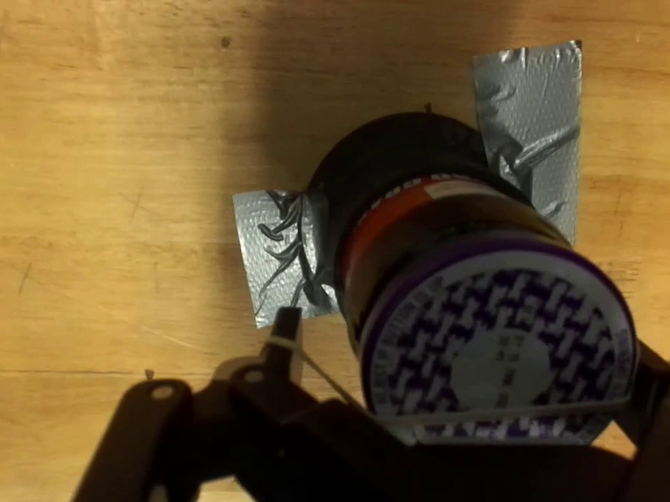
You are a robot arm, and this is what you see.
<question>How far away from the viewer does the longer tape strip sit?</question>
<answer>I'd estimate 23.2 cm.</answer>
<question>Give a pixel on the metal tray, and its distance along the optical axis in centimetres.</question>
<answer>There isn't a metal tray in this view.</answer>
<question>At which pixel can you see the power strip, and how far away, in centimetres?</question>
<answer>This photo doesn't show any power strip.</answer>
